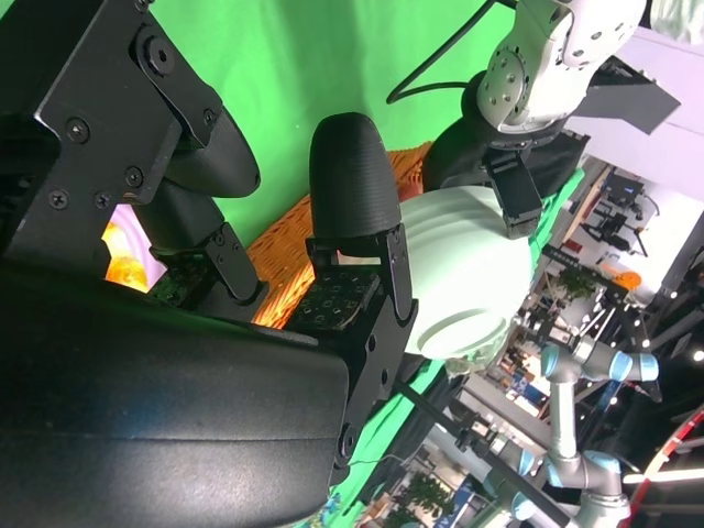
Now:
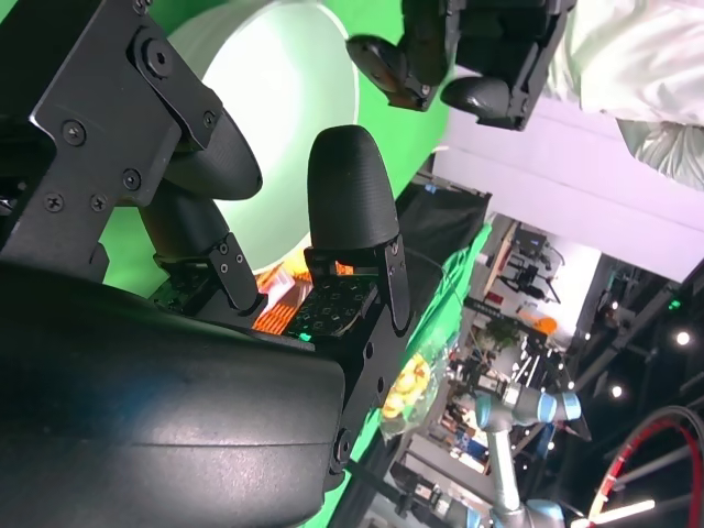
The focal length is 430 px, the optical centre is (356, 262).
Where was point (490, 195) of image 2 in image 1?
[587, 137]
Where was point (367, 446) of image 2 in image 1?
[431, 381]
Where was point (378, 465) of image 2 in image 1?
[439, 399]
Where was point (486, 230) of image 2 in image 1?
[578, 176]
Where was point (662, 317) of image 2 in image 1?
out of view
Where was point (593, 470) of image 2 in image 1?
[658, 430]
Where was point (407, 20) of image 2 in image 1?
out of view
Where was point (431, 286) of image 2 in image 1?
hidden
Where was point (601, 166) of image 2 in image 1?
out of view
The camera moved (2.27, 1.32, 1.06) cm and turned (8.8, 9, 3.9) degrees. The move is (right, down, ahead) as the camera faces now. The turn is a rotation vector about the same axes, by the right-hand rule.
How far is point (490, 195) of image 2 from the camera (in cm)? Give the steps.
In image 1: (587, 137)
Lens distortion: small
Corrected for the turn = (587, 137) rotated by (-8.8, -9, -3.9) degrees = (494, 200)
Shift in y = 200 - 195 = 5 px, too small to triangulate
Estimated depth: about 130.0 cm
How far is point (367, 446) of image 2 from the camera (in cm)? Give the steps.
In image 1: (431, 381)
Lens distortion: small
Corrected for the turn = (431, 381) rotated by (-8.8, -9, -3.9) degrees = (375, 450)
Shift in x = 375 - 367 = 8 px, too small to triangulate
Estimated depth: about 105.6 cm
